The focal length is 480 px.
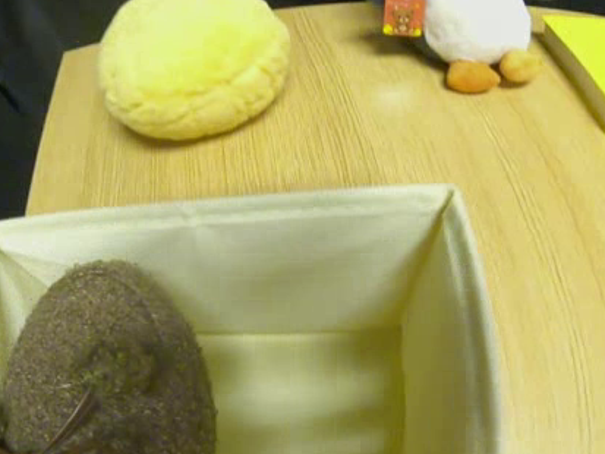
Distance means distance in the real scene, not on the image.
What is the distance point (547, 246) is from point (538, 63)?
0.713ft

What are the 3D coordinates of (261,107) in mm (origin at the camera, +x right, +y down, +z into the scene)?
(-30, -114, 389)

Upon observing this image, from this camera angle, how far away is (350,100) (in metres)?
0.435

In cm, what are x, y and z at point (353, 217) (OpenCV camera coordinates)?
(2.0, -0.4, 18.6)

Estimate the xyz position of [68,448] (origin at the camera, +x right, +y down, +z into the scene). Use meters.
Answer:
(-0.056, 0.063, 0.096)

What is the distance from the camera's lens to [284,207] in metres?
0.185

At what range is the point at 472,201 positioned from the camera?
1.218ft

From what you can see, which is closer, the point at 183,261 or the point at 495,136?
the point at 183,261

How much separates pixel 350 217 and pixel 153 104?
8.62 inches

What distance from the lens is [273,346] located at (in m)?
0.282

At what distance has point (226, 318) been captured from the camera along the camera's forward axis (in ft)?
0.862

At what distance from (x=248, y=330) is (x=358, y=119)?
0.245 m

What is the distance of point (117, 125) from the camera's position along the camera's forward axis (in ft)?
1.412

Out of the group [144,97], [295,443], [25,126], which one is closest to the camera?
[295,443]

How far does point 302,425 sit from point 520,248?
222mm

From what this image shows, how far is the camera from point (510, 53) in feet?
1.322

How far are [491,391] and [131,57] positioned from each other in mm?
333

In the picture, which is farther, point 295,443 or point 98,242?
point 295,443

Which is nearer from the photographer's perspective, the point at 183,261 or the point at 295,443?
the point at 183,261

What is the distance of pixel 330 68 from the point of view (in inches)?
18.18

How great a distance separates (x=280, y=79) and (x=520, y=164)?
0.720 ft

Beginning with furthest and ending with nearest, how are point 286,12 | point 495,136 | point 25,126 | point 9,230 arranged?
1. point 25,126
2. point 286,12
3. point 495,136
4. point 9,230

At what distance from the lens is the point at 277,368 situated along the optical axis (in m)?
0.276
